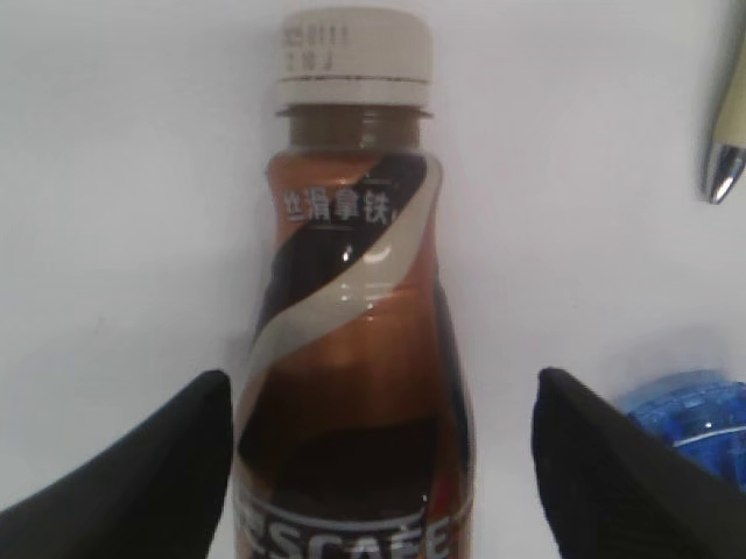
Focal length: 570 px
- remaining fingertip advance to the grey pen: 4.7 centimeters
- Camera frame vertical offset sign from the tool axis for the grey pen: up
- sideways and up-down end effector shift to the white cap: 0.8 centimeters to the left, 7.0 centimeters up
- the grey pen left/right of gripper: right
